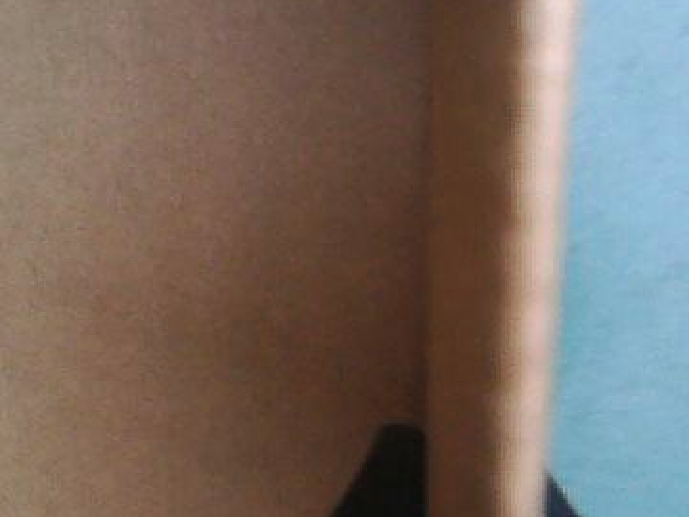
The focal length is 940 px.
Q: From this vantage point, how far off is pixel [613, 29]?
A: approximately 18.3 cm
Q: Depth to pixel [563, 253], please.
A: approximately 19.1 cm
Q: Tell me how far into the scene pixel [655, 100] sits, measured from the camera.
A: approximately 18.5 cm
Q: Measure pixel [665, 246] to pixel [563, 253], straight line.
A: approximately 2.1 cm
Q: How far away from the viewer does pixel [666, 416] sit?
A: approximately 19.7 cm
